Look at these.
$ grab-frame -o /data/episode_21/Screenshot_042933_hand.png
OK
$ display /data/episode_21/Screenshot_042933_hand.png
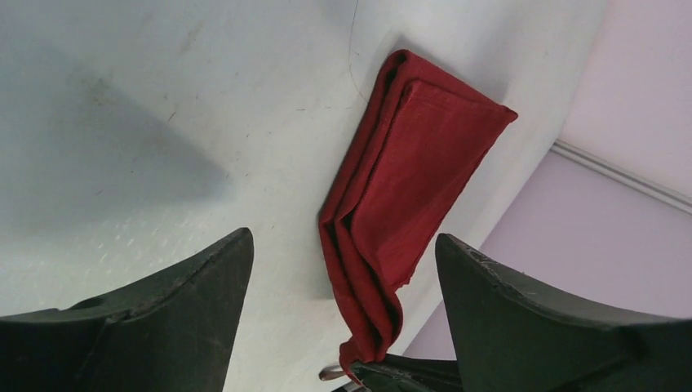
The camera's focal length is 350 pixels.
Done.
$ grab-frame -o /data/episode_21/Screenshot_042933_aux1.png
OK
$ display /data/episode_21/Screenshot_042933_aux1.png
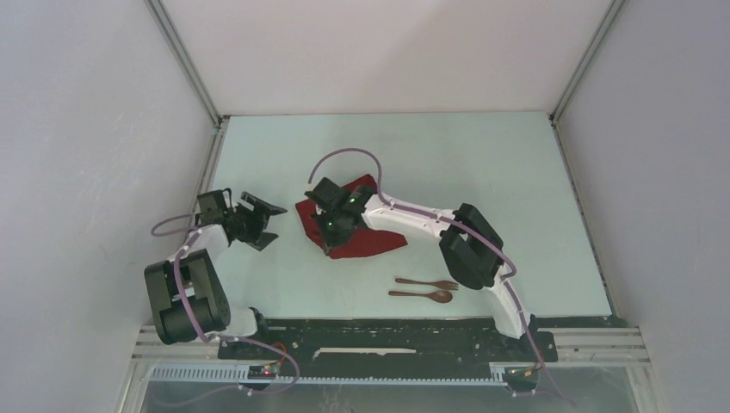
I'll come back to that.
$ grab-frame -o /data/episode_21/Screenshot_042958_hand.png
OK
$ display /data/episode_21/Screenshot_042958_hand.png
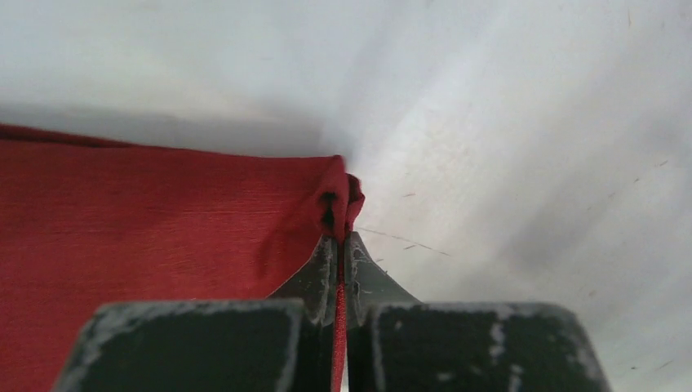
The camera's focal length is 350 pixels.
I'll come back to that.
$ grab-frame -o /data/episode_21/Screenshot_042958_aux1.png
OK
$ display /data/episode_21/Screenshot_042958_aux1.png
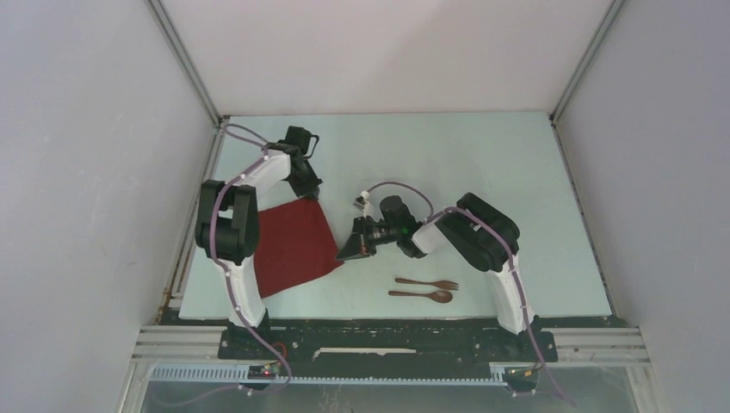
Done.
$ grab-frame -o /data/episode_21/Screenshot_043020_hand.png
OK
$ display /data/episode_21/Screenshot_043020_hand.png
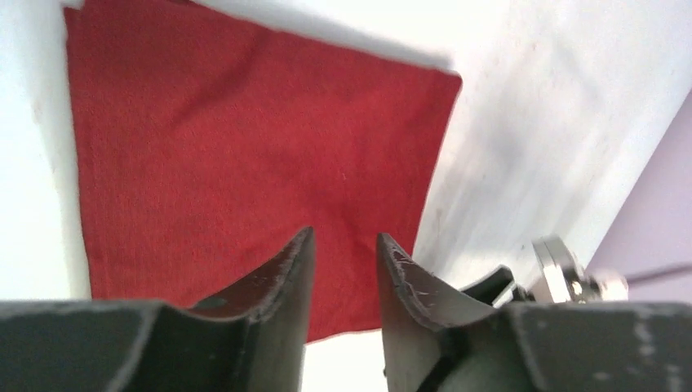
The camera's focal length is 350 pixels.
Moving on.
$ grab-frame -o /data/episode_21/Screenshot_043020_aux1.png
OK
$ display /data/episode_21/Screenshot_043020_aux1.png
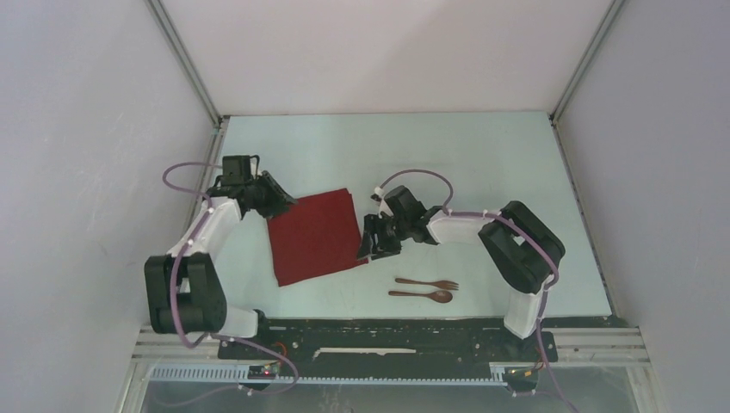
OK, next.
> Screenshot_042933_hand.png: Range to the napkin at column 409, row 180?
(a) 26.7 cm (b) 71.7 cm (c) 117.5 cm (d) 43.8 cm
(a)
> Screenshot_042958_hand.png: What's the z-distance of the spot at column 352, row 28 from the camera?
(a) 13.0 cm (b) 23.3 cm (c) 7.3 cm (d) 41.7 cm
(a)
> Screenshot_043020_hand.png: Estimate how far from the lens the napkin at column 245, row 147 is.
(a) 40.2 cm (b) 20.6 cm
(b)
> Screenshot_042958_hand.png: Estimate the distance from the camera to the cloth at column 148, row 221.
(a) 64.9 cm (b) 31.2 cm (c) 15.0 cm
(c)
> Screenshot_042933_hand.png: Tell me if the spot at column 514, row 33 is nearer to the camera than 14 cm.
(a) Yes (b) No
(b)
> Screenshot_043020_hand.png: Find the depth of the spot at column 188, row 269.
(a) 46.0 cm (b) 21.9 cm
(b)
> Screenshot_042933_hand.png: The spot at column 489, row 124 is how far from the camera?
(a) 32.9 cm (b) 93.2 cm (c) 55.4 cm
(a)
